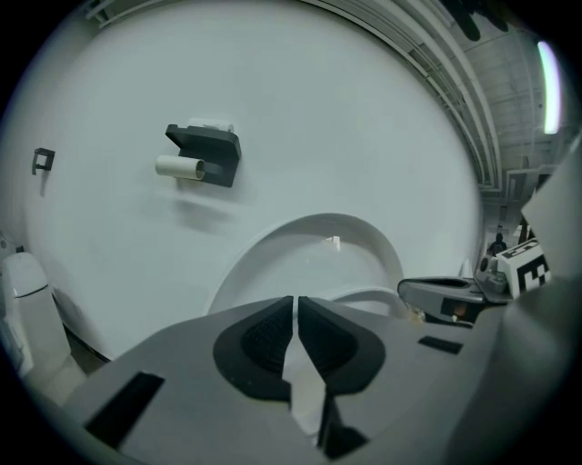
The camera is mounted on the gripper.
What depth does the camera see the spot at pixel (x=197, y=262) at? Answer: ~0.313 m
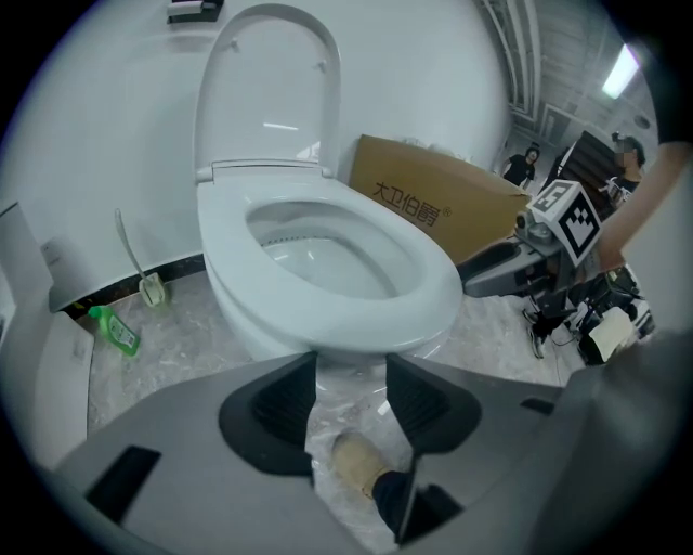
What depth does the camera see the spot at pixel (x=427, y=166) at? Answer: ~0.515 m
